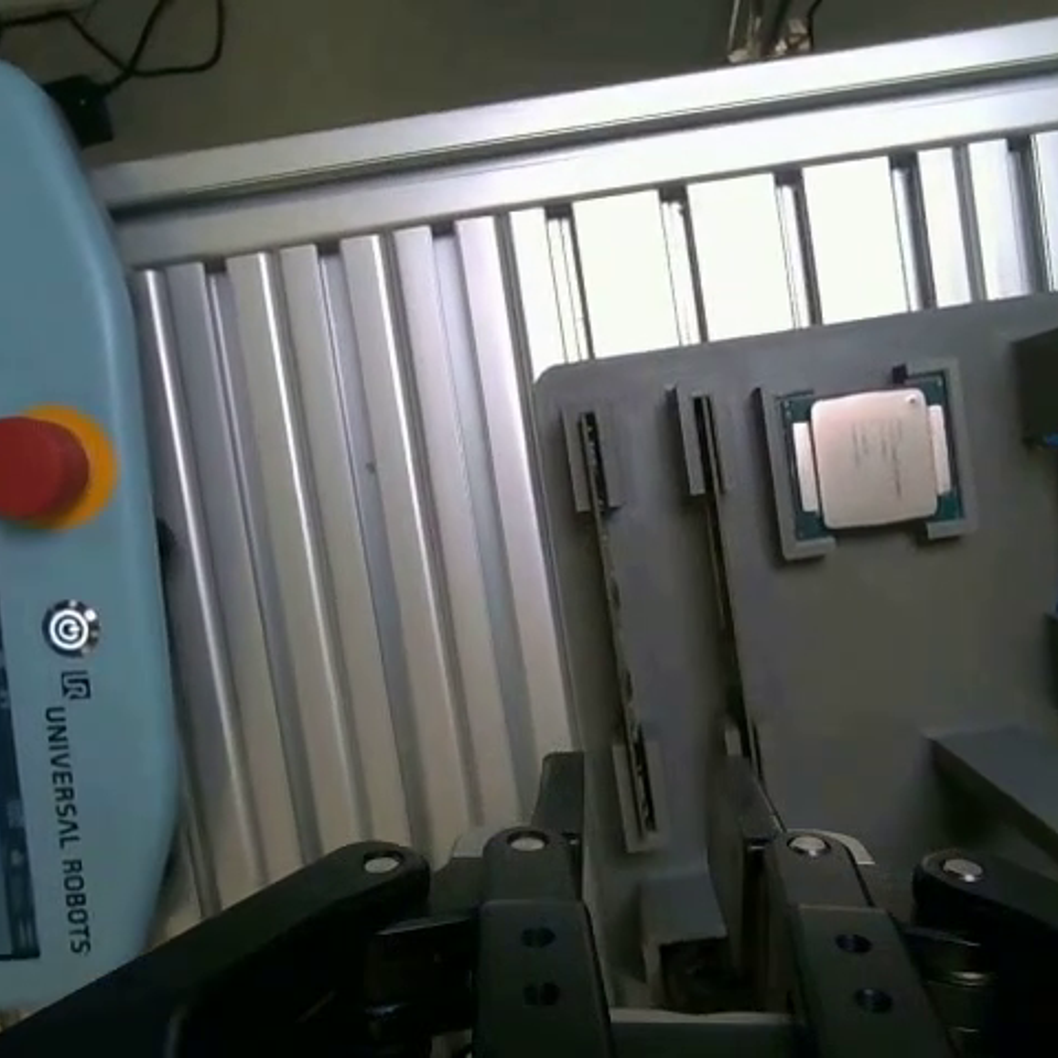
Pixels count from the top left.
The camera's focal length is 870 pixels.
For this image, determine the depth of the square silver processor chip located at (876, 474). 27.7 centimeters.
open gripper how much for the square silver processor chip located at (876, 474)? 3.7 centimeters.
